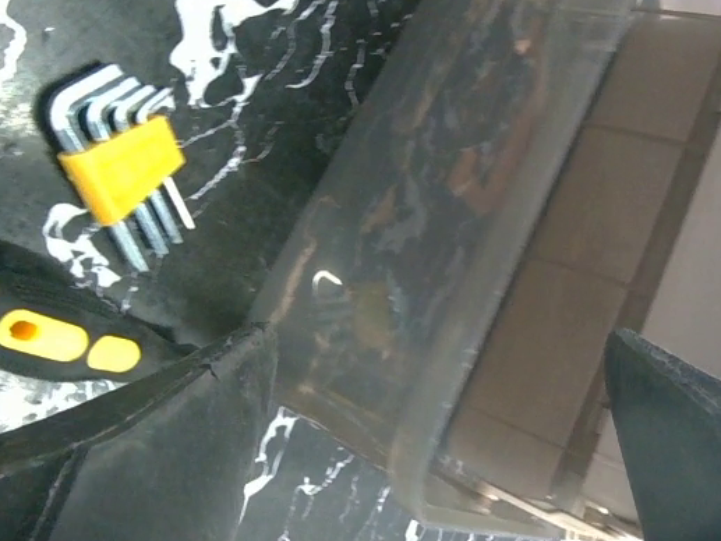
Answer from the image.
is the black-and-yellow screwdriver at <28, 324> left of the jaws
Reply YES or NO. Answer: YES
